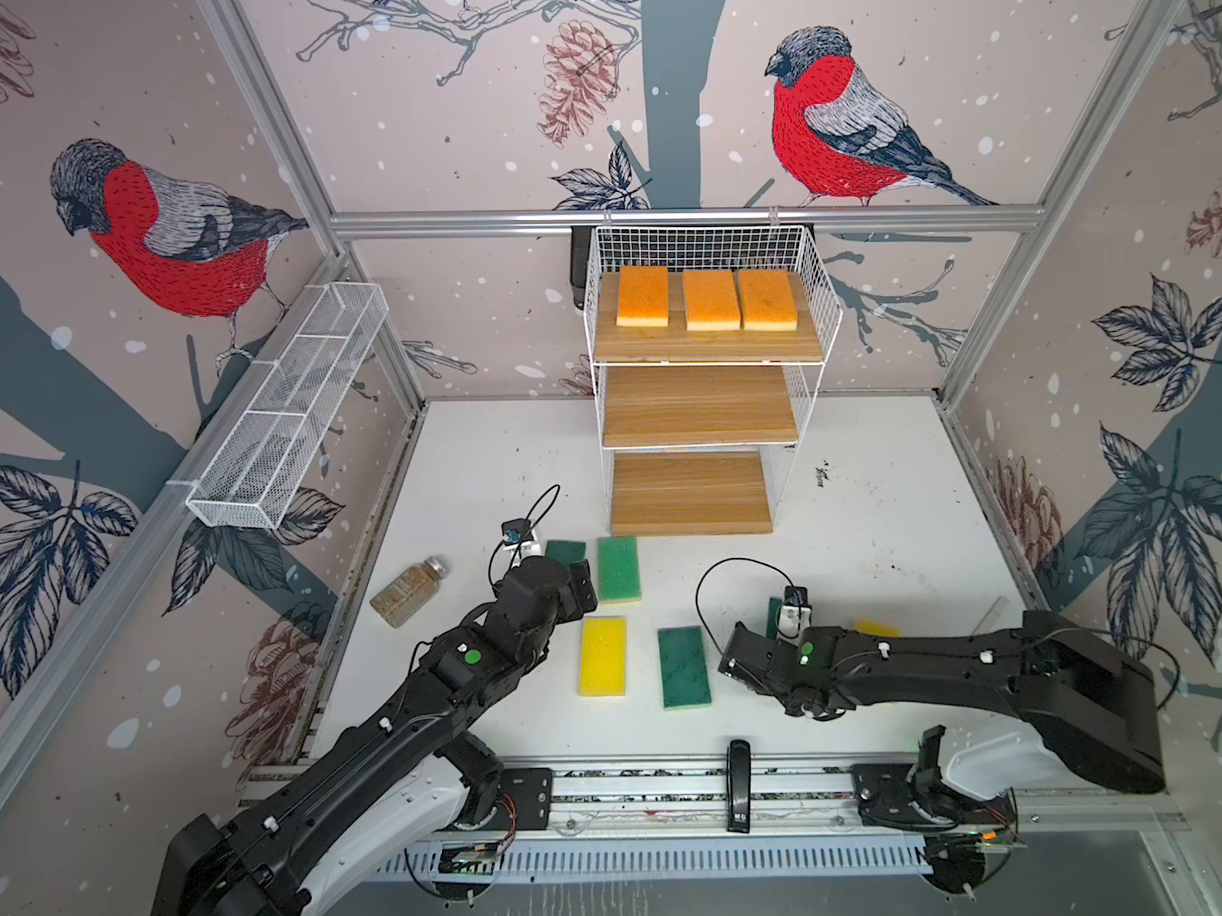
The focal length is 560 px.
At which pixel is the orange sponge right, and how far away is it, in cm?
(768, 302), 74.7 cm
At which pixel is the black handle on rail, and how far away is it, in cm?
(738, 756), 75.0 cm
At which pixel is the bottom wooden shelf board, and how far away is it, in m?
(654, 494), 1.060 m
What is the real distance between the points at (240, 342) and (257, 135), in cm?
30.5
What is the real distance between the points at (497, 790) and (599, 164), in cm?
91.0
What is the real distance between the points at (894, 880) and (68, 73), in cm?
149.9
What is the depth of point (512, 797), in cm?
74.2
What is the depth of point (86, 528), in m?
0.563
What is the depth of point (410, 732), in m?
0.497
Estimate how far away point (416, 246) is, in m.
1.014
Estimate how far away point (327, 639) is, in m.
0.944
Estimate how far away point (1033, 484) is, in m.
0.996
